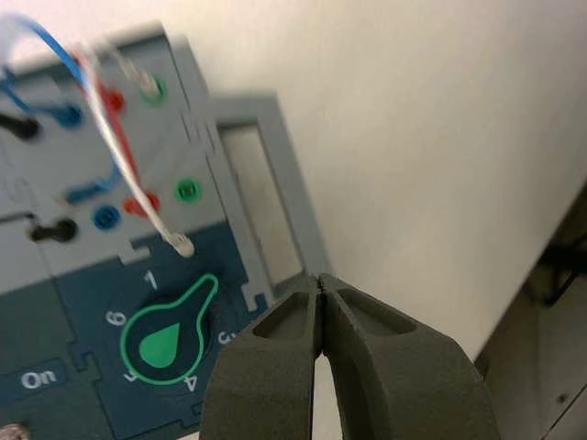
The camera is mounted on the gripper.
Looking through the camera, the spot at (544, 418) is about 43.1cm away.
Looking at the spot at (457, 265) and the spot at (381, 383), the one further back is the spot at (457, 265).
Between the spot at (302, 252) and the spot at (558, 28), the one that lies farther from the camera is the spot at (558, 28).
In this image, the depth of the spot at (515, 203) is roughly 33.2cm.
The spot at (351, 38) appears at a camera distance of 30.4cm.
